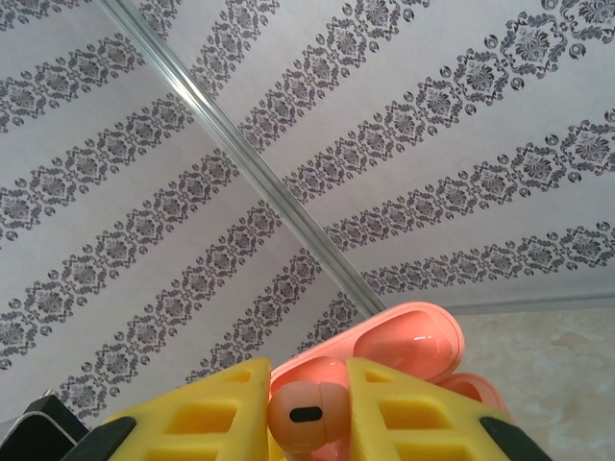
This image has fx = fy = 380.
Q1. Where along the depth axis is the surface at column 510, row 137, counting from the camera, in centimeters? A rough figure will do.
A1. The surface at column 510, row 137 lies at roughly 46 cm from the camera.

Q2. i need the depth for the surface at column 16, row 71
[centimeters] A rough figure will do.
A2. Looking through the camera, the surface at column 16, row 71 is about 60 cm away.

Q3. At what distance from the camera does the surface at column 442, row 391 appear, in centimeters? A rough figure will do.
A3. In camera coordinates, the surface at column 442, row 391 has a depth of 7 cm.

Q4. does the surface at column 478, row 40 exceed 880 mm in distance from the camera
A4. no

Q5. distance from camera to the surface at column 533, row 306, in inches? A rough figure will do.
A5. The surface at column 533, row 306 lies at roughly 23 in from the camera.

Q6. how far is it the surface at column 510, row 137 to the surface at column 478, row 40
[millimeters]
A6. A string stretched from the surface at column 510, row 137 to the surface at column 478, row 40 would measure 123 mm.

